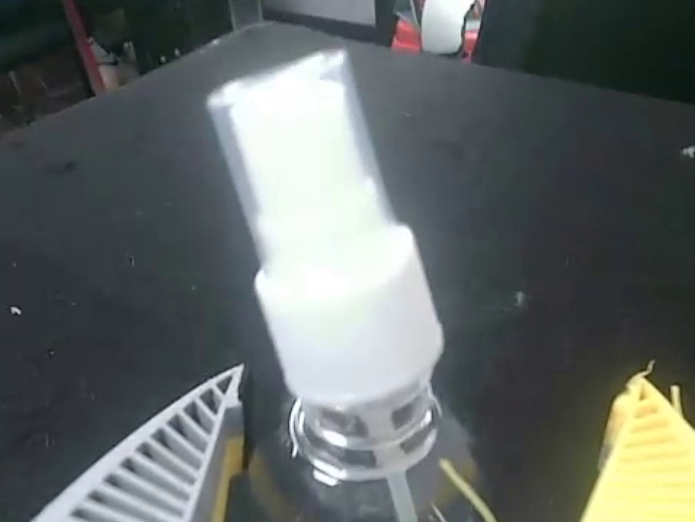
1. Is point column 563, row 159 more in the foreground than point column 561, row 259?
No.
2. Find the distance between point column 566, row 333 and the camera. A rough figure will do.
About 245 millimetres.
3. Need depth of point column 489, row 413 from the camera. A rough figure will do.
About 219 millimetres.
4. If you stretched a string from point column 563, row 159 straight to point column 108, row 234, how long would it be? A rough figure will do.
About 225 millimetres.
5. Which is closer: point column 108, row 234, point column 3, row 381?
Point column 3, row 381.
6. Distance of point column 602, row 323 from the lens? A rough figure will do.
About 248 millimetres.
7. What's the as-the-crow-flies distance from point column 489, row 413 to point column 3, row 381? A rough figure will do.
About 172 millimetres.
